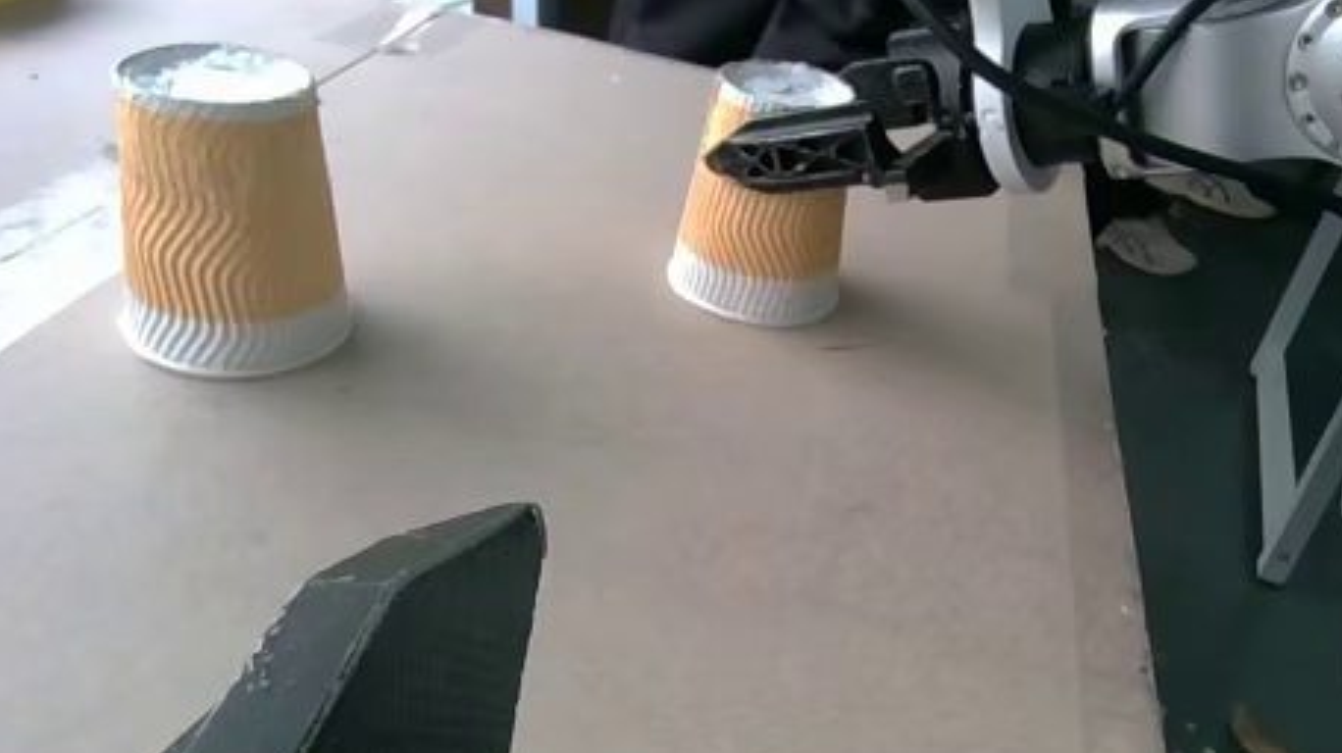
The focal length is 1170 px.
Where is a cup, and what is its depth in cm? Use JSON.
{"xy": [228, 207], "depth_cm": 33.3}
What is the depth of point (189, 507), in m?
0.307
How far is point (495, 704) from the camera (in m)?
0.085
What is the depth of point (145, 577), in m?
0.283
